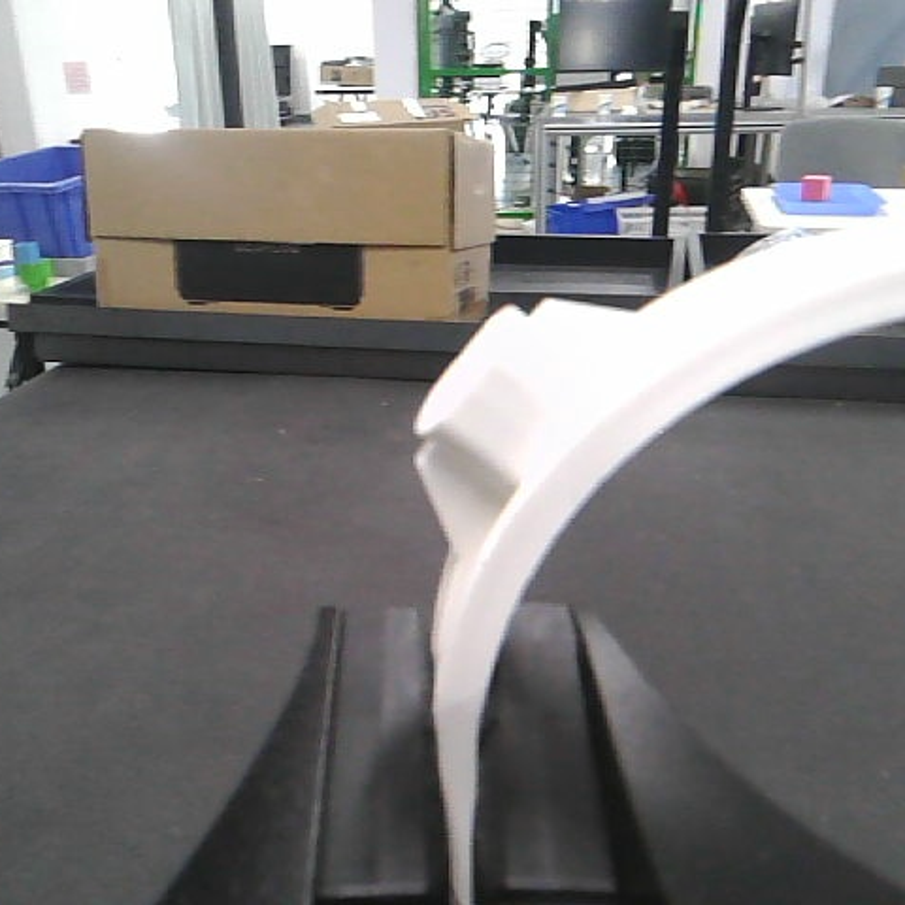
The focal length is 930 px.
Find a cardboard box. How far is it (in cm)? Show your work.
Position in the image: (287, 215)
Edge pixels: (89, 224), (494, 224)
Size in pixels = 494 − 89 = 405 px
Actual size ≈ 49.3 cm
Distance = focal length × actual size / size in pixels = 930 × 49.3 / 405 = 113.2 cm
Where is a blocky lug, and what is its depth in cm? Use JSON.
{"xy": [483, 404], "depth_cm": 9.3}
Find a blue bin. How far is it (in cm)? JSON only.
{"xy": [4, 198], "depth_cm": 172.3}
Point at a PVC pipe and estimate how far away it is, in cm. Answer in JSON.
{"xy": [700, 361], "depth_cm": 8.4}
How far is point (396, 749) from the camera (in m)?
0.09
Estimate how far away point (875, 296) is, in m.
0.08
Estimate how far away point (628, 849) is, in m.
0.07
